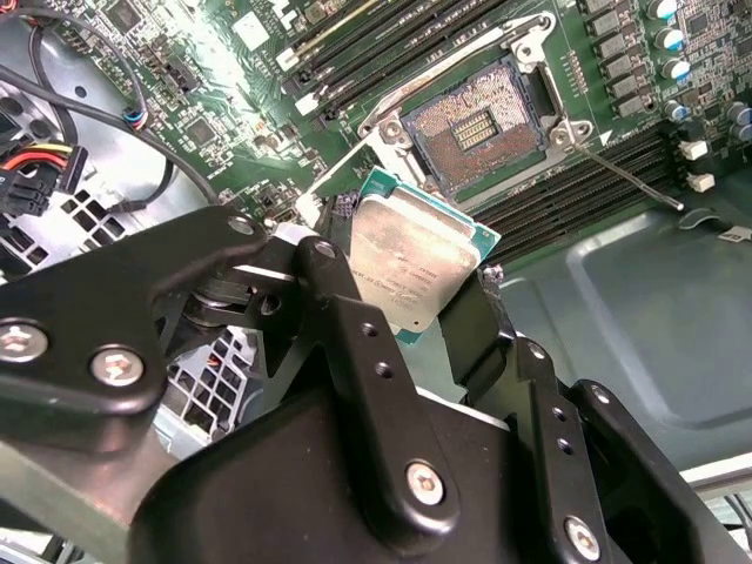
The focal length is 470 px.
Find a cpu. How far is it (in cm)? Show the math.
Location: (413, 260)
Opposite edges: (352, 204), (455, 292)
Span in the image = sqrt((455 - 352)^2 + (292 - 204)^2) = 135 px
Physical span: about 4.5 cm
Distance = focal length * physical span / span in the image = 470 * 4.5 / 135 = 15.7 cm
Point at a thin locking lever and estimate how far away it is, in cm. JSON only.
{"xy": [638, 182], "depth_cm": 19.9}
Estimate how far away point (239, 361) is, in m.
0.322
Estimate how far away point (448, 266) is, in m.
0.151
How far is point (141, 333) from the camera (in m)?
0.070
